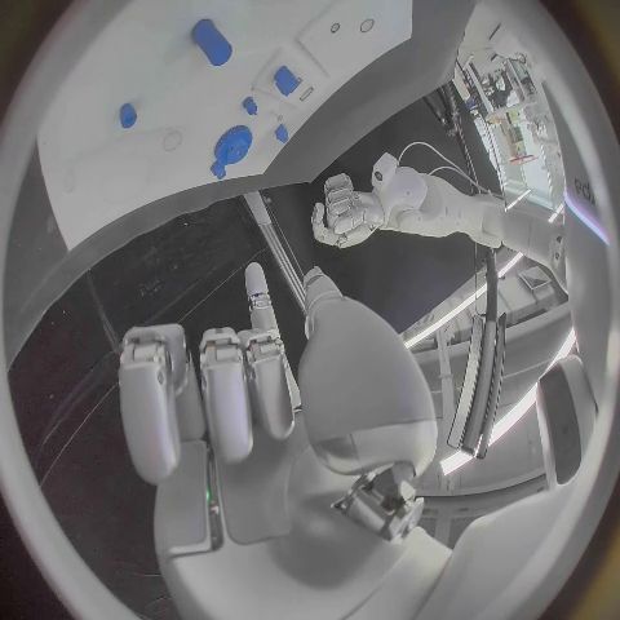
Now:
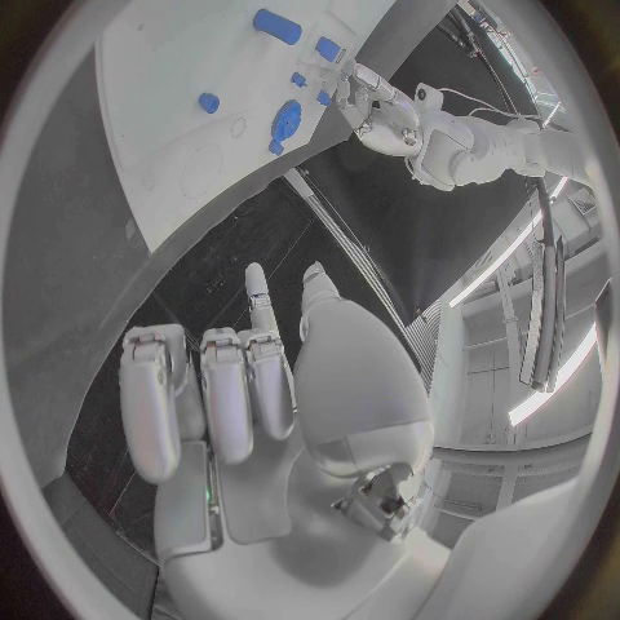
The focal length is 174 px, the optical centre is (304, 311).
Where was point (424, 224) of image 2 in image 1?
[371, 278]
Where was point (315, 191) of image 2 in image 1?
[273, 221]
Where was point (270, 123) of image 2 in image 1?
[213, 144]
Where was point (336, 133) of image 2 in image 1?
[296, 173]
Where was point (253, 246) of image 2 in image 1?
[196, 259]
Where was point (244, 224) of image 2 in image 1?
[192, 233]
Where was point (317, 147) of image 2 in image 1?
[273, 181]
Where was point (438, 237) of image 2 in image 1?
[383, 293]
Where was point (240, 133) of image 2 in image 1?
[175, 148]
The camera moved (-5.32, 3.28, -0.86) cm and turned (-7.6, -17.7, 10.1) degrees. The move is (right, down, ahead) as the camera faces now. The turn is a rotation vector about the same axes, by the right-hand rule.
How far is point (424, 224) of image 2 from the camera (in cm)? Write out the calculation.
Match in image 1: (371, 278)
Lens distortion: too large to triangulate
Depth by eye ≈ 91.8 cm
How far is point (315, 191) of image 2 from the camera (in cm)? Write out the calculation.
Match in image 1: (273, 221)
Lens distortion: too large to triangulate
Depth by eye ≈ 116.6 cm
